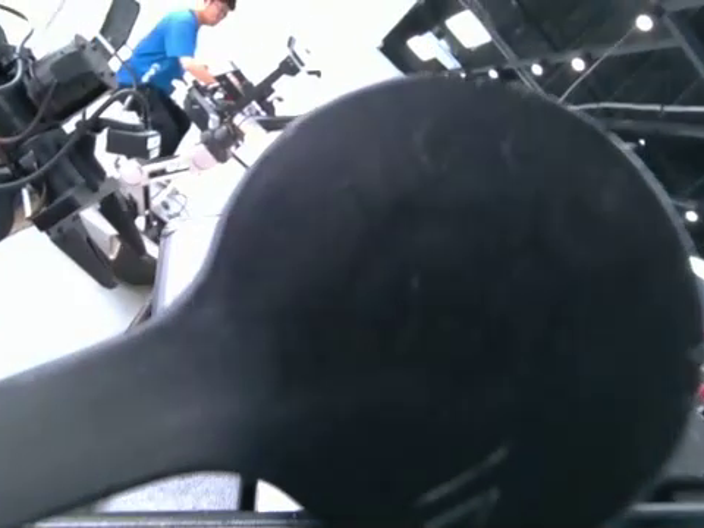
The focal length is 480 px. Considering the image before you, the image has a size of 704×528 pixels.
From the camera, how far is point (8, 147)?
41.2 centimetres

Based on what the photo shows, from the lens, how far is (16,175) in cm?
42.2

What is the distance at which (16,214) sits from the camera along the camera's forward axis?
0.42 metres

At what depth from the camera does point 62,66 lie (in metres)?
0.40

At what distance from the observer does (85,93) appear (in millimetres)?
421
